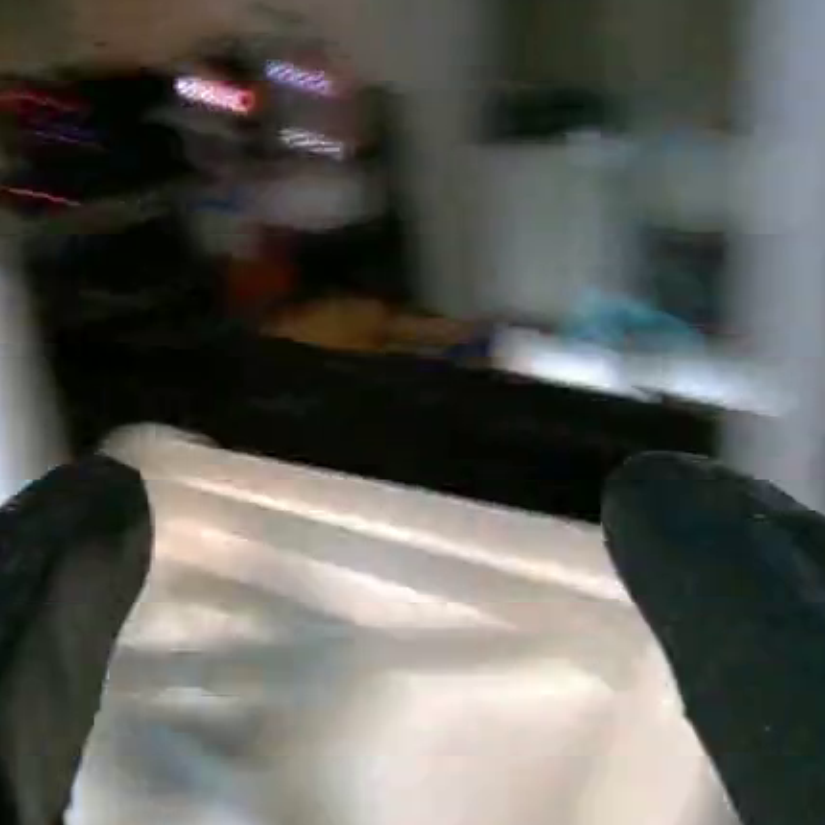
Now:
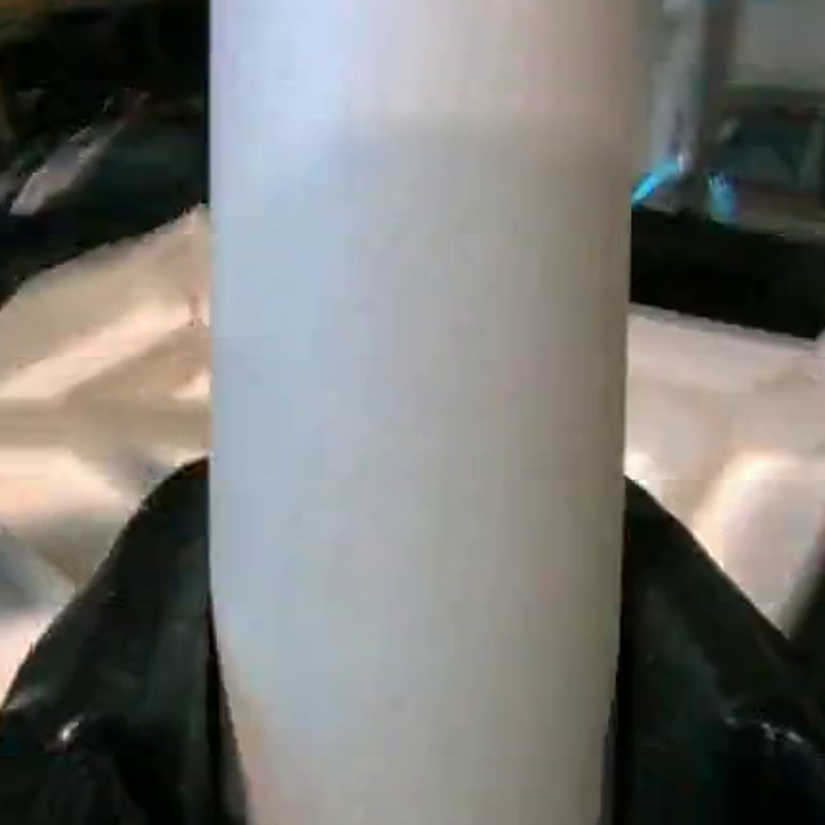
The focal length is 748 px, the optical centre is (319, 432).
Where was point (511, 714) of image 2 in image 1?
out of view
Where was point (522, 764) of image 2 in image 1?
out of view
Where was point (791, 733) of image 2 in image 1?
on the gripper
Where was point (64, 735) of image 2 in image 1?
on the gripper
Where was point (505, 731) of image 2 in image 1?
out of view
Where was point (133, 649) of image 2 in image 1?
on the gripper
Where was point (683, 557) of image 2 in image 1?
on the gripper
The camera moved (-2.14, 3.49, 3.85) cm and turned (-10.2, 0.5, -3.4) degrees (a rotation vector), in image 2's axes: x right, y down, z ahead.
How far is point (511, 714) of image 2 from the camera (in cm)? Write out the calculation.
In image 1: out of view, so can't triangulate
Depth ≈ 6.8 cm
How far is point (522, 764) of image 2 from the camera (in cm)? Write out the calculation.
In image 1: out of view, so can't triangulate
Depth ≈ 6.9 cm
